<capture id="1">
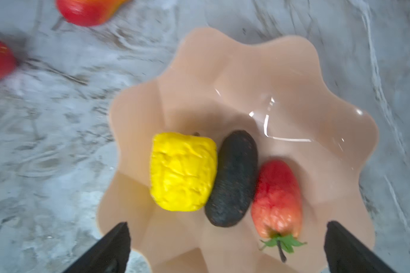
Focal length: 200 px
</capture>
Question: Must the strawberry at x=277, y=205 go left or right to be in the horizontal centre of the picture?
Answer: left

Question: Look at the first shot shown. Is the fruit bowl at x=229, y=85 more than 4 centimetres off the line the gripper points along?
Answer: no

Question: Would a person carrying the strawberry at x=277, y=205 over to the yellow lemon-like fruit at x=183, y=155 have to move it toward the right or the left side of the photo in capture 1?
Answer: left

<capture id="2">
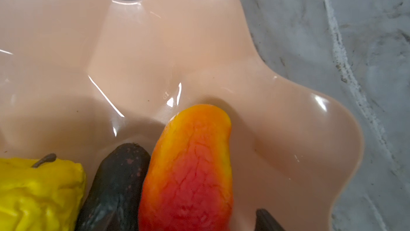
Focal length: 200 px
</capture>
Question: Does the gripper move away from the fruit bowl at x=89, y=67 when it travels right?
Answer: yes

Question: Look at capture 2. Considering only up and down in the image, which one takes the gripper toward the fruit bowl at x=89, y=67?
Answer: up

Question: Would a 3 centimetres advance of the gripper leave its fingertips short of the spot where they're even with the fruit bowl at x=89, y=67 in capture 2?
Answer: yes

